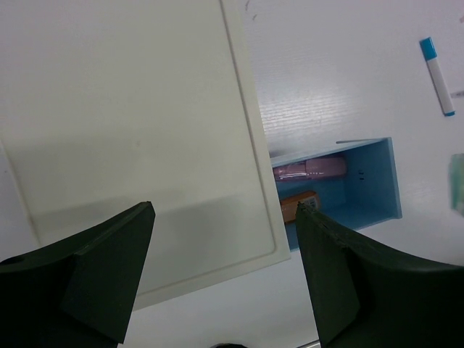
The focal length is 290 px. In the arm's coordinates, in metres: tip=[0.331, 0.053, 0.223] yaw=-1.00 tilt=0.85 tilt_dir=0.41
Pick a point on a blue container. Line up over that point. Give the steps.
Blue container: pixel (361, 199)
Where the gripper would land: (210, 197)
Offset right in the picture: about 0.162 m
Offset up in the picture: about -0.015 m
Picture right, in the arm's axes = (cos(yaw), sin(yaw)) = (cos(-1.00), sin(-1.00)) = (0.540, -0.841)
Picture up, in the arm's axes = (-sin(yaw), cos(yaw)) = (0.841, 0.540)
Move = offset right * picture right + offset up * picture up = 0.162 * (0.540, -0.841) + (-0.015) * (0.841, 0.540) = (0.075, -0.144) m
New position = tip + move = (0.331, 0.053) + (0.075, -0.144) = (0.406, -0.091) m
Length of the move = sqrt(0.075^2 + (-0.144)^2) = 0.162 m
Lined up already (within 0.02 m)? 0.162 >= 0.02, so no
